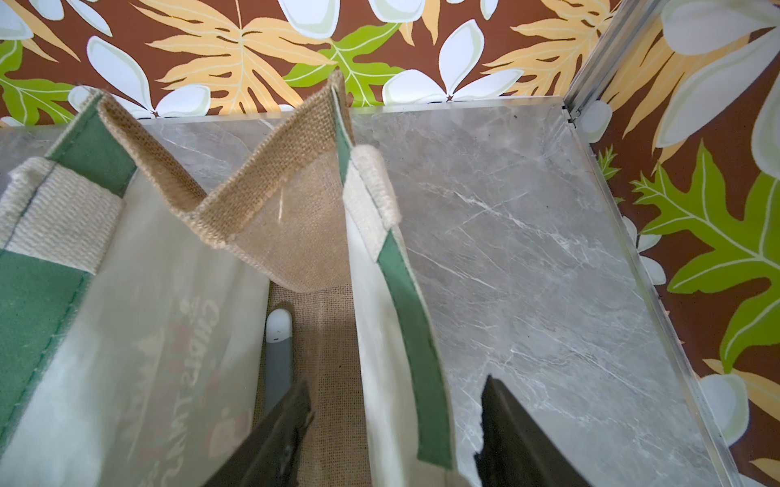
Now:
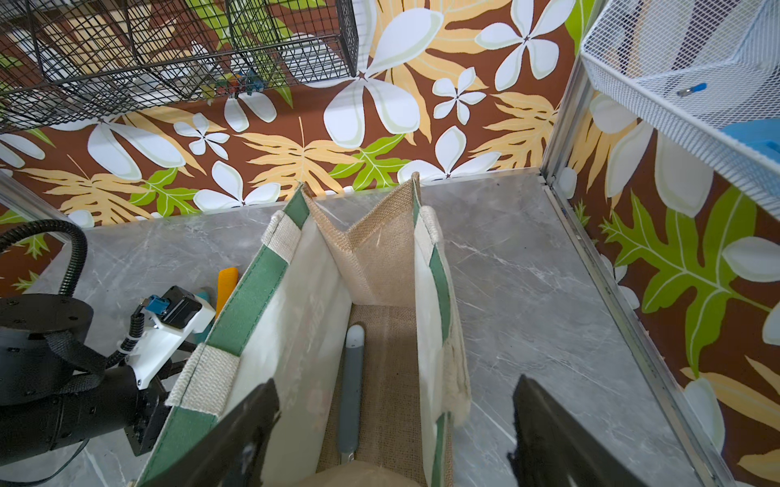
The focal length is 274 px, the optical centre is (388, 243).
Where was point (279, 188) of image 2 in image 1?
[209, 94]
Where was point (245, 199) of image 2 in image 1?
[157, 107]
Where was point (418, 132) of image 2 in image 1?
[420, 23]
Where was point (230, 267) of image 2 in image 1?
hidden
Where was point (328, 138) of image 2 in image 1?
[281, 16]
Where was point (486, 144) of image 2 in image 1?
[508, 55]
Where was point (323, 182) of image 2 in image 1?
[276, 91]
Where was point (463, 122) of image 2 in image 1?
[486, 15]
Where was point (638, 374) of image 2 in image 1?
[670, 372]
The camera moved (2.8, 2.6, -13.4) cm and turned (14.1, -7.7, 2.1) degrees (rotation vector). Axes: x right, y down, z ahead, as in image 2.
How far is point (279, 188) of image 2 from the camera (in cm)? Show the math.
Match in image 1: (209, 94)
Lens distortion: small, but non-square pixels can throw off triangulation
Depth ≈ 65.0 cm
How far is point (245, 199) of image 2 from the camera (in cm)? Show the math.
Match in image 1: (157, 107)
Lens distortion: small, but non-square pixels can throw off triangulation
Depth ≈ 67.2 cm
